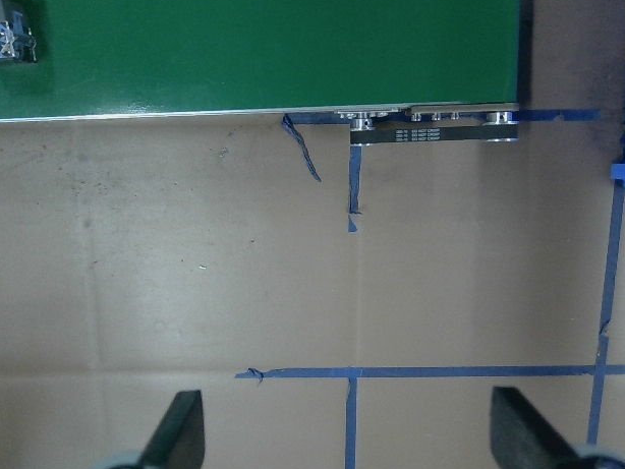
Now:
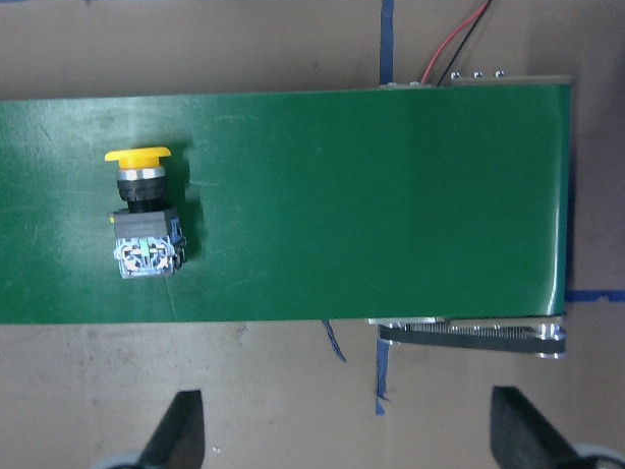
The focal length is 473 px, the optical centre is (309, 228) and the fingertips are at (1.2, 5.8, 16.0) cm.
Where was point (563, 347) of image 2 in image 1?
[515, 133]
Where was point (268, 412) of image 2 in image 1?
[249, 231]
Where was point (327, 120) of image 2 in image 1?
out of view
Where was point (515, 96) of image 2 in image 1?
out of view
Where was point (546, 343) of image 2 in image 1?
[499, 128]
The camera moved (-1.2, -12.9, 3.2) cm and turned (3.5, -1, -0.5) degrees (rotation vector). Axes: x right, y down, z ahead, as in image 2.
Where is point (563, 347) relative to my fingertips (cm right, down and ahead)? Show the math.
Same point in image 1: (515, 133)
Lens distortion: small
With the camera's turn undone = (515, 133) rotated by (-3.5, 1, 0.5) degrees = (523, 164)
Disparity in y = 164 - 347 = -183 px
Pixels from centre = 164 - 228 = -64 px
Depth = (focal length * move down - pixels from centre * move ahead) / disparity = (473 * (-12.9) - (-64) * 3.2) / (-183) = (-6101.7 - (-204.8)) / (-183) = -5896.9 / (-183) = 32.2 cm
Right of the camera = (x - centre x) * depth / focal length = (563 - 309) * 32.2 / 473 = 17.3 cm
Down from the camera = (y - centre y) * depth / focal length = (347 - 228) * 32.2 / 473 = 8.1 cm
Offset = (right, down, depth) - fingertips = (17.3, 8.1, 32.2) - (1.2, 5.8, 16.0) = (16.1, 2.3, 16.2) cm
Between the fingers? no
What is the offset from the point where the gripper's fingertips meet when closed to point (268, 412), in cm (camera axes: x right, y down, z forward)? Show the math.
Same point in image 1: (249, 231)
Lens distortion: small
With the camera's turn undone = (249, 231) rotated by (-3.5, 1, 0.5) degrees = (257, 259)
Disparity in y = 259 - 412 = -153 px
Pixels from centre = 259 - 228 = 31 px
Depth = (focal length * move down - pixels from centre * move ahead) / disparity = (473 * (-12.9) - 31 * 3.2) / (-153) = (-6101.7 - 99.2) / (-153) = -6200.9 / (-153) = 40.5 cm
Right of the camera = (x - centre x) * depth / focal length = (268 - 309) * 40.5 / 473 = -3.5 cm
Down from the camera = (y - centre y) * depth / focal length = (412 - 228) * 40.5 / 473 = 15.8 cm
Offset = (right, down, depth) - fingertips = (-3.5, 15.8, 40.5) - (1.2, 5.8, 16.0) = (-4.7, 10.0, 24.5) cm
Between the fingers? no
